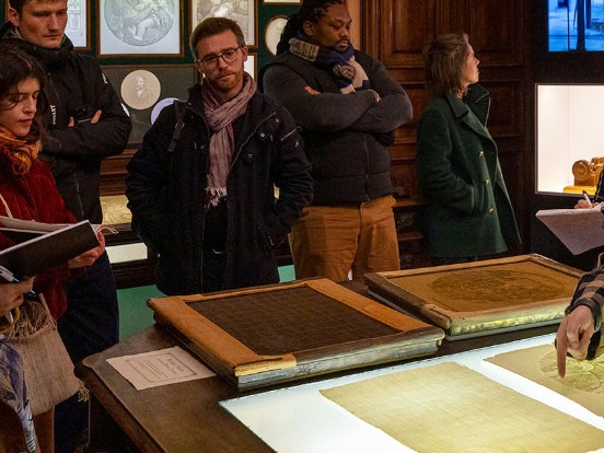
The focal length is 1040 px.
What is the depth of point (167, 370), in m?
2.041
